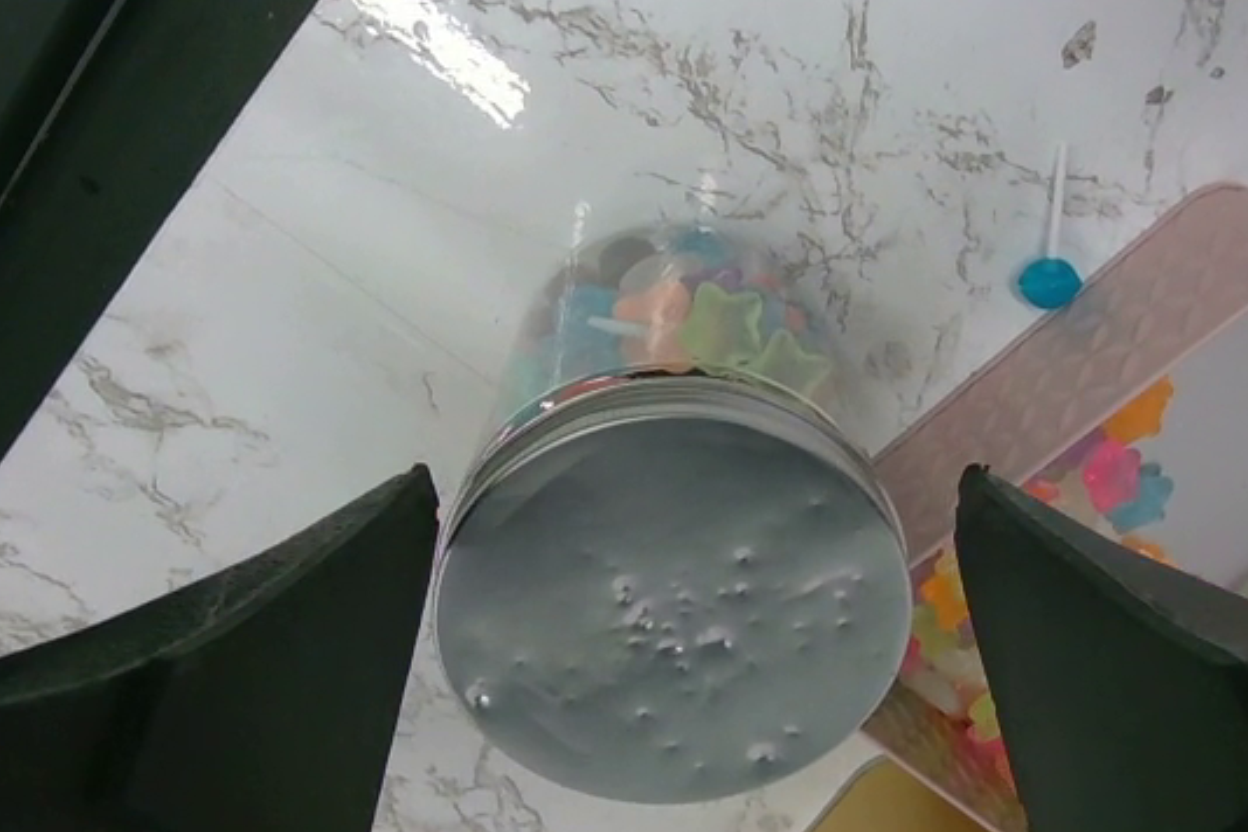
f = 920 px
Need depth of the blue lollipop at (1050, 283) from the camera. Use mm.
238
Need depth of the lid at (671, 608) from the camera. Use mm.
162
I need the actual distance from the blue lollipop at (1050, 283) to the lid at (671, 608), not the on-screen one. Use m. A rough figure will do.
0.14
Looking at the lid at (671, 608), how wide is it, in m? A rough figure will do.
0.08
